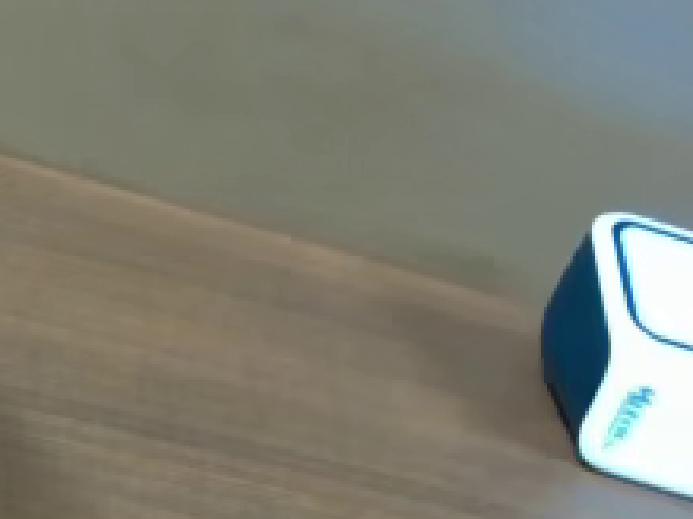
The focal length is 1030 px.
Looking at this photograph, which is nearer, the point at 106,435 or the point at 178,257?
the point at 106,435

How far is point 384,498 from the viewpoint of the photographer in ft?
1.418

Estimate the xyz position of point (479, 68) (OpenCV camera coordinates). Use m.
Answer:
(0.068, -0.105, 0.608)

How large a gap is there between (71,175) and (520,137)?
25.9 cm

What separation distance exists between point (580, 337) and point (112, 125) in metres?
0.281

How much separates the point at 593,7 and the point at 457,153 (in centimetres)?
10.2

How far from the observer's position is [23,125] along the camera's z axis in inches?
23.36

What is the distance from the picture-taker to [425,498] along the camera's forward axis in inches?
17.46

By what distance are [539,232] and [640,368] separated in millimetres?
168

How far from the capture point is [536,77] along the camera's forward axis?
2.012 ft

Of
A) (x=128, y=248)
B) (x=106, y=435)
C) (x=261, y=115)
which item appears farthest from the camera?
(x=261, y=115)

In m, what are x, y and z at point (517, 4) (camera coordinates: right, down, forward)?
(0.085, -0.135, 0.594)

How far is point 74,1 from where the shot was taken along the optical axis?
0.566 m

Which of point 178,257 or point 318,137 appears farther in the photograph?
point 318,137

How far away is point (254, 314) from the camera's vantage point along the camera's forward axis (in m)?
0.533

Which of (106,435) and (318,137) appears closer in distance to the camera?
(106,435)

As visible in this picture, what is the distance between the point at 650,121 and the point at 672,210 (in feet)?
0.191

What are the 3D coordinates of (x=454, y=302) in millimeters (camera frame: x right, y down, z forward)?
(58, 26, 633)

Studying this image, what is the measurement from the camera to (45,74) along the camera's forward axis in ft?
1.908

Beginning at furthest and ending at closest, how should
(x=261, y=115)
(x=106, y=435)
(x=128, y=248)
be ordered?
(x=261, y=115) → (x=128, y=248) → (x=106, y=435)

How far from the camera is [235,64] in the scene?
0.591 m

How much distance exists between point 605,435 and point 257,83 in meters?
0.262

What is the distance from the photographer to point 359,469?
1.456 ft
